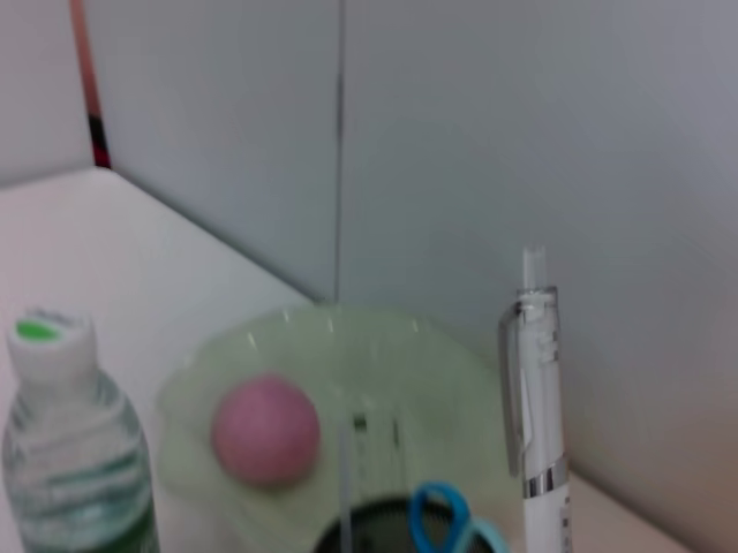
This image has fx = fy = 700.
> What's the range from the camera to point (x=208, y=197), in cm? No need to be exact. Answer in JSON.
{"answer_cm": 70}
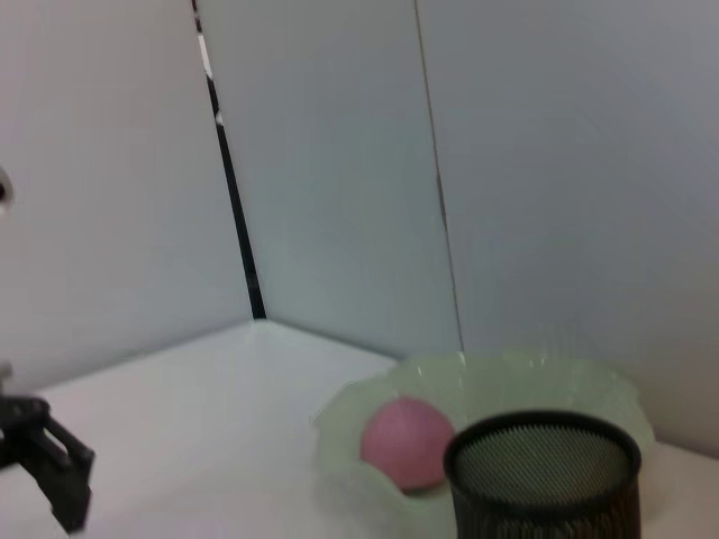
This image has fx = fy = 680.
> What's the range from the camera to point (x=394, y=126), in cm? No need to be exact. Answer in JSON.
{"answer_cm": 63}
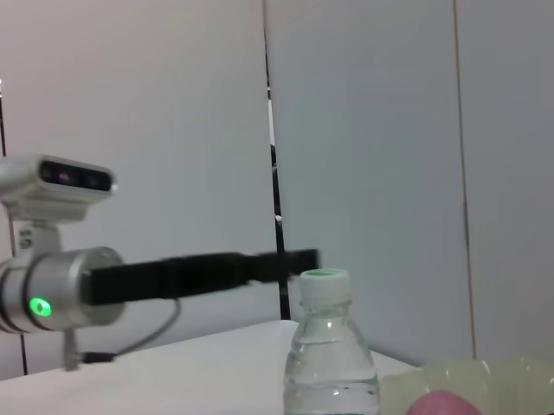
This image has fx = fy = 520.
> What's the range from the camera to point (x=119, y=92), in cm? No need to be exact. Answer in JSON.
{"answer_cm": 78}
